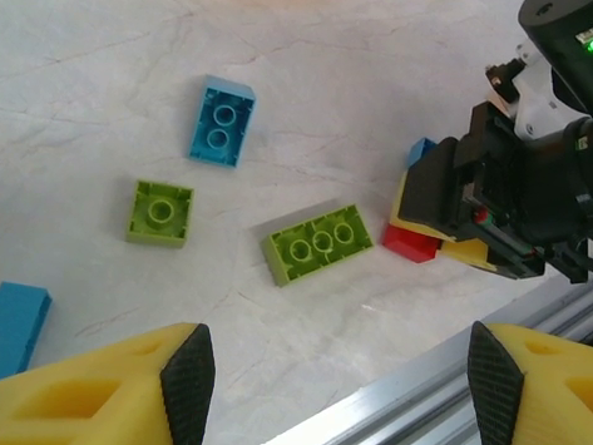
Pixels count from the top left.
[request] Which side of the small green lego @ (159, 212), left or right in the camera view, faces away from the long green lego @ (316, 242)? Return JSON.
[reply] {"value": "left"}
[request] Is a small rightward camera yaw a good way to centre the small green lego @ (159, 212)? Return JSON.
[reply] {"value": "no"}
